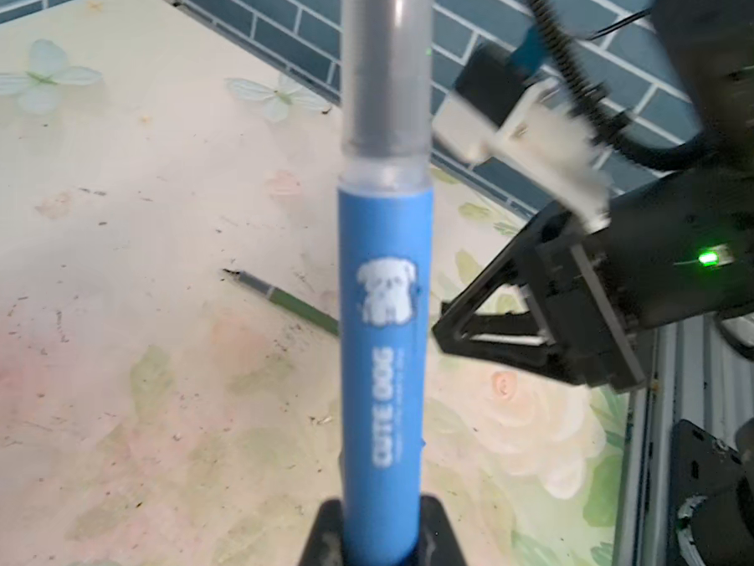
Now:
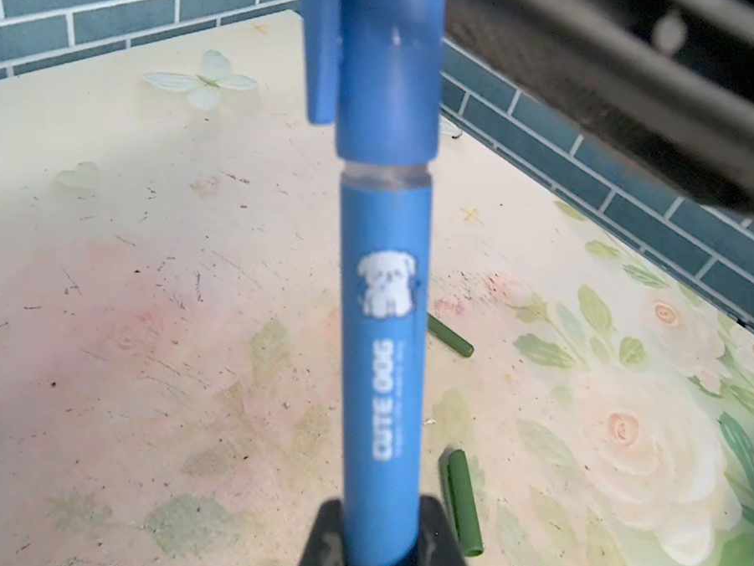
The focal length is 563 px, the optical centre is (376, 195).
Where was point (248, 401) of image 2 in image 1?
[133, 443]
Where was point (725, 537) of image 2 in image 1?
[594, 463]
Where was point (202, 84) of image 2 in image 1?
[35, 83]
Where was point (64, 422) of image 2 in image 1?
out of view
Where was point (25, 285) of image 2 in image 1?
out of view
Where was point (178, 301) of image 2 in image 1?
[38, 348]
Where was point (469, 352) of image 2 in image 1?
hidden
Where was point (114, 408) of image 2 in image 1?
out of view
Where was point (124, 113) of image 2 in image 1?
out of view
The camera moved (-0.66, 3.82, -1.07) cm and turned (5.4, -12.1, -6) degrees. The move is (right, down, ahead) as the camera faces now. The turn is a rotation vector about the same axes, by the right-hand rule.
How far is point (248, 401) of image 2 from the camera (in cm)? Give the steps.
Match in image 1: (133, 443)
Lens distortion: small, but non-square pixels can throw off triangulation
Depth: about 37.5 cm
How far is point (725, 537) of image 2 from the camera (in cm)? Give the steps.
Match in image 1: (594, 463)
Lens distortion: small, but non-square pixels can throw off triangulation
Depth: about 39.5 cm
